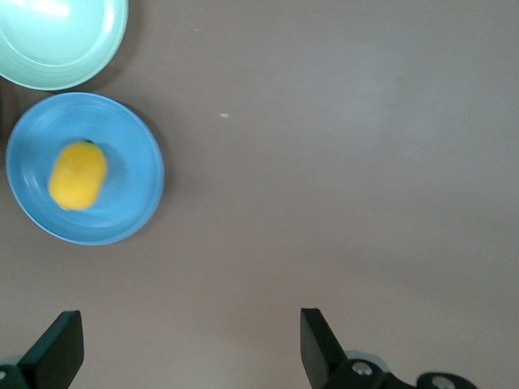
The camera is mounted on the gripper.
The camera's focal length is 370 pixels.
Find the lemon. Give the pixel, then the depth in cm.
(78, 175), 42.4 cm

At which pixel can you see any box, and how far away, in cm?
I'd need a view that shows the box, and this one doesn't.

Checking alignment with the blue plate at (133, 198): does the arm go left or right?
Left

